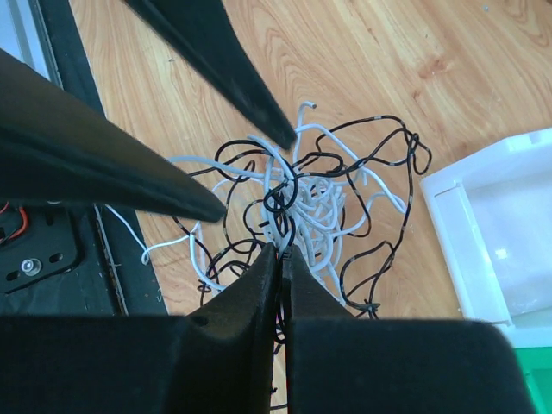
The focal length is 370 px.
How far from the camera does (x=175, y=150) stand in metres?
0.32

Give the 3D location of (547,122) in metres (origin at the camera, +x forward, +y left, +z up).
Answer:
(0.292, -0.226, 0.070)

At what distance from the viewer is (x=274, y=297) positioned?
97 mm

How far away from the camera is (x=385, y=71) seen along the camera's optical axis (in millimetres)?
319

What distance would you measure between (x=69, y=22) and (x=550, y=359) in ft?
1.58

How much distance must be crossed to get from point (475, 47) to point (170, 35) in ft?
1.10

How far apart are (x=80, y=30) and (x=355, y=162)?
296mm

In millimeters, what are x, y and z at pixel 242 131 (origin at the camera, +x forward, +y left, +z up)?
(320, 28, 65)

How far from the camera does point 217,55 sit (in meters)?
0.07

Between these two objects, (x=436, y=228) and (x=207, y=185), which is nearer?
(x=436, y=228)

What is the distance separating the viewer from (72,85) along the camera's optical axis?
0.36 m

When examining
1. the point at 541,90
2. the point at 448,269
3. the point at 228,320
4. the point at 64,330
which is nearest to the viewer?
the point at 64,330

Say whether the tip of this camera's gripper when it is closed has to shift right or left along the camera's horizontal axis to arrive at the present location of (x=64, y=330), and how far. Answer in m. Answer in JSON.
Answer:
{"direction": "left", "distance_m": 0.022}

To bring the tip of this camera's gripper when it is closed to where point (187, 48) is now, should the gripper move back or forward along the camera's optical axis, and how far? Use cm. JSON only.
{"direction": "back", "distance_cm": 8.1}

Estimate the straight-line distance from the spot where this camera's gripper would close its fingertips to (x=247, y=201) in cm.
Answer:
15.9

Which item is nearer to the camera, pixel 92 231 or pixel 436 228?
pixel 436 228

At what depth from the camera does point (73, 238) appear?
30.6 centimetres

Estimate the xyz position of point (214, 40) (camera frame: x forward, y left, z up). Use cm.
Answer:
(7.1, 1.2, 3.2)

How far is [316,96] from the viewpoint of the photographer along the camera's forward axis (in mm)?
321

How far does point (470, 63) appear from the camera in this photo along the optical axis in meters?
0.31

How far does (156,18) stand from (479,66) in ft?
1.08

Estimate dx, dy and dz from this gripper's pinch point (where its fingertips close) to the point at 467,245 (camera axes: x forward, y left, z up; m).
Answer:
(0.088, -0.123, -0.007)

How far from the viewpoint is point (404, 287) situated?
0.897 feet

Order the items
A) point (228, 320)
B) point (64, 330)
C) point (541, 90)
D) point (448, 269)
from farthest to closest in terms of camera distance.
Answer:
point (541, 90) → point (448, 269) → point (228, 320) → point (64, 330)

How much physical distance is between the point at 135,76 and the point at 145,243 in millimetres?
156

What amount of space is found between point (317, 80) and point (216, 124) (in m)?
0.10

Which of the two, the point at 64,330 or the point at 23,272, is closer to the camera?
the point at 64,330
